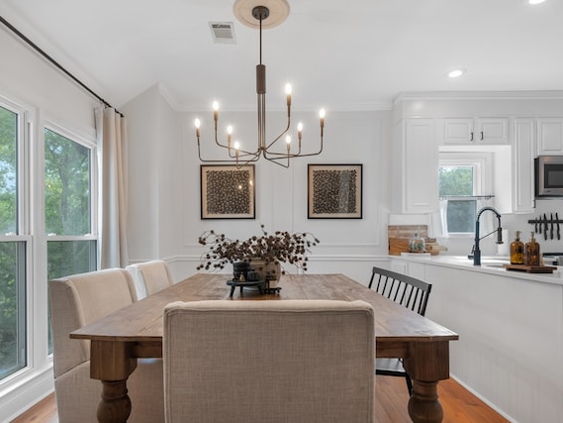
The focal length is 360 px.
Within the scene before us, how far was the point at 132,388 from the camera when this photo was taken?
1.61 metres

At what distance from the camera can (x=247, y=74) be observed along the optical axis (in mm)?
3480

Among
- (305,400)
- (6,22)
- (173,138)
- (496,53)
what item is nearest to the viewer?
(305,400)

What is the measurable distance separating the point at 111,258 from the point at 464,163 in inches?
155

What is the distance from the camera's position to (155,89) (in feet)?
11.9

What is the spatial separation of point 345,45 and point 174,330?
274cm

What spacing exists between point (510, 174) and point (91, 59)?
419 cm

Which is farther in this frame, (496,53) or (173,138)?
(173,138)

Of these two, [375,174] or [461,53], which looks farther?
[375,174]

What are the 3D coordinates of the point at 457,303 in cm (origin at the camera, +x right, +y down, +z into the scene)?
(135, 71, 283)

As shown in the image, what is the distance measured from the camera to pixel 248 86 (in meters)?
3.77

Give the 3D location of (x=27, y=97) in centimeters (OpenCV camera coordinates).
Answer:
(-167, -75, 233)

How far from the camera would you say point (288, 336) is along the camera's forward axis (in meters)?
0.94

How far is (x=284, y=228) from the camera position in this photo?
167 inches

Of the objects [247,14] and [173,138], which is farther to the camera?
[173,138]

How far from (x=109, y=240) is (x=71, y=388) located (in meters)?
1.89

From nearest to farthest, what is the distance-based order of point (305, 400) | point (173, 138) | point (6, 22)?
point (305, 400) < point (6, 22) < point (173, 138)

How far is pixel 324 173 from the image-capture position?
4.22 m

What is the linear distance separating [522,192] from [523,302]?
2.29 m

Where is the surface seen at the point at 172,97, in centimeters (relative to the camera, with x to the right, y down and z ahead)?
(-121, -126, 399)

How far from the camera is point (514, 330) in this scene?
2.17 meters

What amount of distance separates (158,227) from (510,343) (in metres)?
2.99

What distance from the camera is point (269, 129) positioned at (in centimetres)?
425
